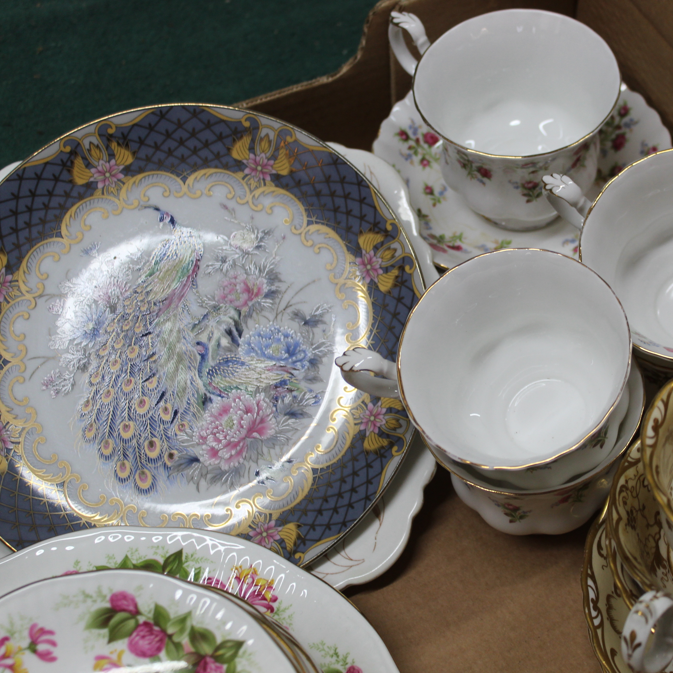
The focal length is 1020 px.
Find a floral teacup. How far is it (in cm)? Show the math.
Position in the image: (510, 365)
Edges: (348, 381), (629, 351)
Size in the image = √((629 − 348)² + (381 − 351)²) = 283 px
True size ≈ 10.5 cm
Distance = focal length × true size / size in the image = 1020 × 10.5 / 283 = 37.8 cm
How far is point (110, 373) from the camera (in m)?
0.393
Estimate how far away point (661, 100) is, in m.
0.458
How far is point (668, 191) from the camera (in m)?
0.410
